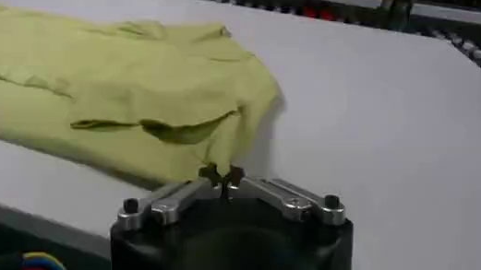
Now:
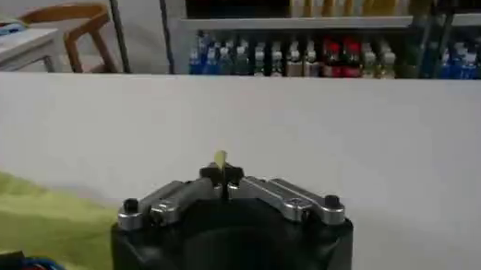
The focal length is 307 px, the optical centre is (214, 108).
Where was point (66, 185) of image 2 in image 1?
[80, 39]
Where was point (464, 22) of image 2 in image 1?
[422, 12]
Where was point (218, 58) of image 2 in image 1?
hidden
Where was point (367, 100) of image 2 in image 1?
[319, 31]
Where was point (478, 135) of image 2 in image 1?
[386, 57]
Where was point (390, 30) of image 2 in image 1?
[361, 9]
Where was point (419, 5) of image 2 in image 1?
out of view
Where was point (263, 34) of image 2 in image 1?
out of view
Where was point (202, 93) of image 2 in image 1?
[191, 8]
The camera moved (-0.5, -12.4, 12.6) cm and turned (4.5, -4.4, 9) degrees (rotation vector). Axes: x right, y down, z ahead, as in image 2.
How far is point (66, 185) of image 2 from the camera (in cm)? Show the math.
In image 1: (80, 39)
Lens distortion: small
With the camera's turn undone = (80, 39) rotated by (-4.5, 4.4, -9) degrees = (102, 85)
Parallax in y = 85 - 185 = -100 px
Pixels from centre = 85 - 108 = -23 px
Depth = (focal length * move down - pixels from centre * move ahead) / parallax = (307 * (-12.4) - (-23) * 12.6) / (-100) = (-3806.8 - (-289.8)) / (-100) = -3517 / (-100) = 35.2 cm
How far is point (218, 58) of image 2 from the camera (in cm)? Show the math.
In image 1: hidden, so can't triangulate
Estimated depth ≈ 136.8 cm
